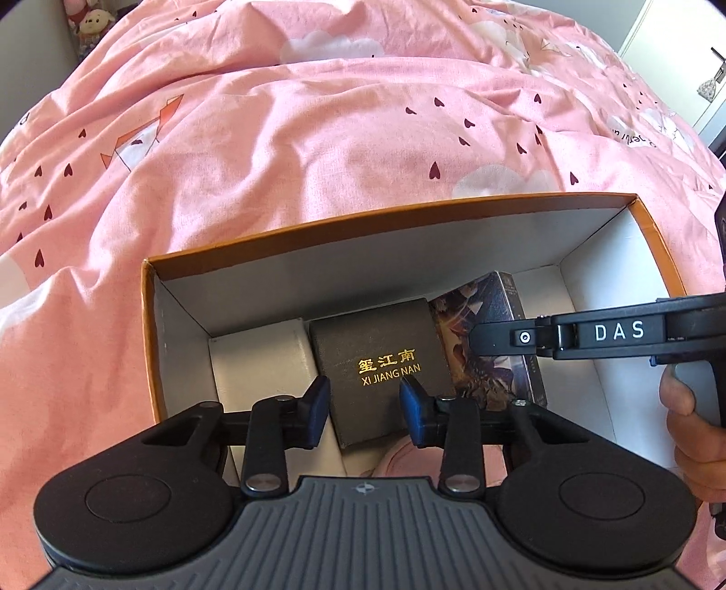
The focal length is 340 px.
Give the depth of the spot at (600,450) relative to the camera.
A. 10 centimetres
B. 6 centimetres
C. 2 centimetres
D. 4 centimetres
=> B
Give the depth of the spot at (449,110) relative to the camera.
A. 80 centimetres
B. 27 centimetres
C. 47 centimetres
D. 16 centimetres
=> B
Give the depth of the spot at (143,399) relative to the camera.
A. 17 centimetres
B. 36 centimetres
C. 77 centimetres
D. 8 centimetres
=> A
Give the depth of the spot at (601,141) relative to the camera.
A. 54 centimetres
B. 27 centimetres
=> B
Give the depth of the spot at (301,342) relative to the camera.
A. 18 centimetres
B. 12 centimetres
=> A
